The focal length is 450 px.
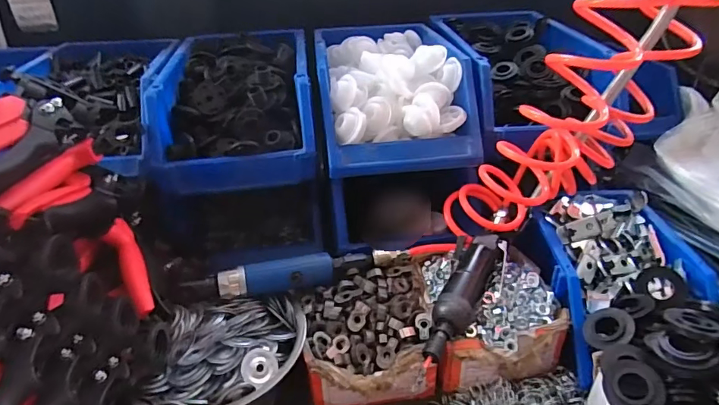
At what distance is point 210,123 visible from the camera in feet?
1.928

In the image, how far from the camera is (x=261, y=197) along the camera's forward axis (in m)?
0.804

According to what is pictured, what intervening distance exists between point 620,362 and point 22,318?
0.503 metres

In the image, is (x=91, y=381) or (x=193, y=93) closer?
(x=91, y=381)

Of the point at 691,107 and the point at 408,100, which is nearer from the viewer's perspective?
the point at 408,100

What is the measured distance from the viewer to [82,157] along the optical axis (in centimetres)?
46.8

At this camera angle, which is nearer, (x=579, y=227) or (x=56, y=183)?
(x=56, y=183)

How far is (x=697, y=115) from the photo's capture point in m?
0.664

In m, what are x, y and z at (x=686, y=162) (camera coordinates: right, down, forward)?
(0.462, -0.056, 0.638)

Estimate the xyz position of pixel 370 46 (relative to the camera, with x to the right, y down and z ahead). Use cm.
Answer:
(1.8, -25.1, 72.7)

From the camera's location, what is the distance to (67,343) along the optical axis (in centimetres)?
37.5

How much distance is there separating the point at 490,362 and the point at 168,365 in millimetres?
314

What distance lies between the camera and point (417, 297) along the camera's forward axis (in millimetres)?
505

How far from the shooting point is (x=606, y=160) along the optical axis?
53.4cm

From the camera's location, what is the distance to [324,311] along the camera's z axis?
19.37 inches

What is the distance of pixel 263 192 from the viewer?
807 mm

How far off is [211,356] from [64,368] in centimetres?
11.8

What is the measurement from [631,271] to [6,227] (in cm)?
61.1

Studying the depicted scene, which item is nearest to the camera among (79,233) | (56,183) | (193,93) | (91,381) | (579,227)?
(91,381)

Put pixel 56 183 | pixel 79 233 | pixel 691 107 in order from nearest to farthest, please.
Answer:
pixel 56 183
pixel 79 233
pixel 691 107

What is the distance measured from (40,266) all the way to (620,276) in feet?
1.875

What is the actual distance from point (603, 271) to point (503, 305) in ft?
0.397

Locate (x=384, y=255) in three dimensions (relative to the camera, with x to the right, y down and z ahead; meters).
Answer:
(0.030, 0.064, 0.535)
